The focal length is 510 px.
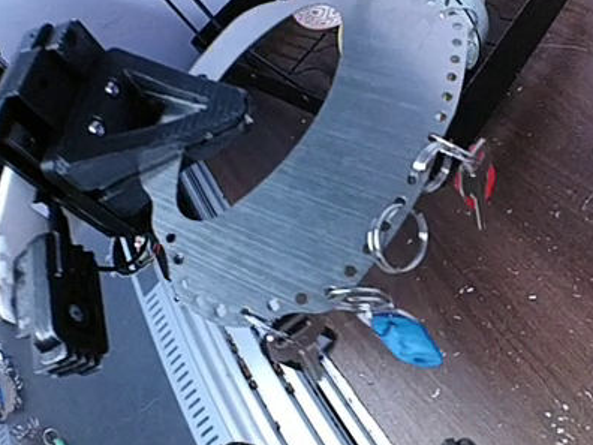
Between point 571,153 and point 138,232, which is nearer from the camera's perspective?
point 138,232

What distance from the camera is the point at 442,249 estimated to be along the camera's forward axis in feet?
1.32

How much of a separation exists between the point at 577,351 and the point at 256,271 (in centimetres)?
26.5

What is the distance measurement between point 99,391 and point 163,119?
449 mm

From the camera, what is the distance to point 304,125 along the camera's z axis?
0.55 metres

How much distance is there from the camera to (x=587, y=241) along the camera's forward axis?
1.111 ft

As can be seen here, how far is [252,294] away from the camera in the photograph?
6.52 inches

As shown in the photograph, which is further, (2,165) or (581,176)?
(581,176)

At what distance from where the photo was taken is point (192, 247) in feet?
0.58

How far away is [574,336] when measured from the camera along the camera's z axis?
1.044ft

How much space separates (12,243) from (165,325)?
0.36 m

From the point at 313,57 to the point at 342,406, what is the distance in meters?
0.39

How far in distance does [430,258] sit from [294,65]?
0.998 ft

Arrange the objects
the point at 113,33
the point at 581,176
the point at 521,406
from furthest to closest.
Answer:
the point at 113,33
the point at 581,176
the point at 521,406

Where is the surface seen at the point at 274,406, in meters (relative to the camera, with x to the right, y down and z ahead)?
(-0.021, 0.161, 0.427)

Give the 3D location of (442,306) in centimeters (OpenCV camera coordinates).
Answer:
(11.3, 6.6, 38.3)

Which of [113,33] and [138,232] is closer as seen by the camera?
[138,232]

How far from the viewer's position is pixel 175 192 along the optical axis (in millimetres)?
192

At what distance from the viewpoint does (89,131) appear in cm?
19.5

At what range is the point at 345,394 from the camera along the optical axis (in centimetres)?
39.8

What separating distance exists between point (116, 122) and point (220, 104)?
4.8cm

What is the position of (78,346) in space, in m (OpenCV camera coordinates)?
(-0.084, 0.048, 0.180)

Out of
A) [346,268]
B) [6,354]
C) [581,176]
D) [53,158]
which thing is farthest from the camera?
[6,354]
